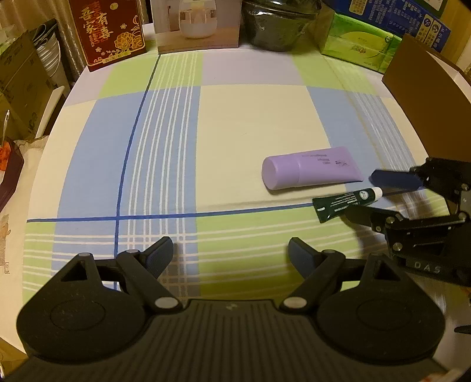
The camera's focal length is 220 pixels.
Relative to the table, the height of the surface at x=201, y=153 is 0.000 meters.
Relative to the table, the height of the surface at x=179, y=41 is 0.020 meters.
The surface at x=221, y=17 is 0.058 meters above the table.
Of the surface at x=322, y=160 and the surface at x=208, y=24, the surface at x=322, y=160 is lower.
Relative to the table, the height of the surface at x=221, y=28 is 0.038 meters.
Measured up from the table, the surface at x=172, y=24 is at 0.052 meters.
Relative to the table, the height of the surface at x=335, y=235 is 0.000 meters.
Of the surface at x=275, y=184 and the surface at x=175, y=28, the surface at x=175, y=28 is higher.
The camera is 0.174 meters above the table.
